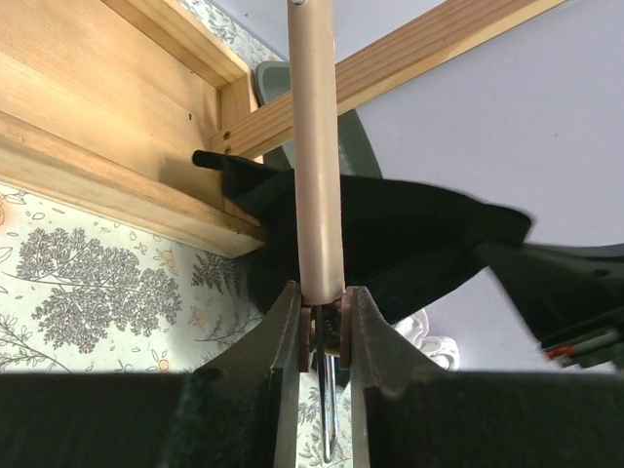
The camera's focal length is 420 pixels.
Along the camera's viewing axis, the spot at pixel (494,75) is 83.3 cm out.
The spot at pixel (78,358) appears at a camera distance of 28.7 cm.
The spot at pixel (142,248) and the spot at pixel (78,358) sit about 10.3 cm from each other.
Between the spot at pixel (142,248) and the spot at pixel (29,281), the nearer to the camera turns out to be the spot at pixel (29,281).
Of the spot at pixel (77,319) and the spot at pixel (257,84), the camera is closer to the spot at pixel (77,319).
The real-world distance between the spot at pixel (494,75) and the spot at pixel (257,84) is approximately 56.5 cm.
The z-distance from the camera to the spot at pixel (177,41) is 45.6 cm.
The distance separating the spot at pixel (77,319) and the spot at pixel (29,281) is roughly 3.9 cm.
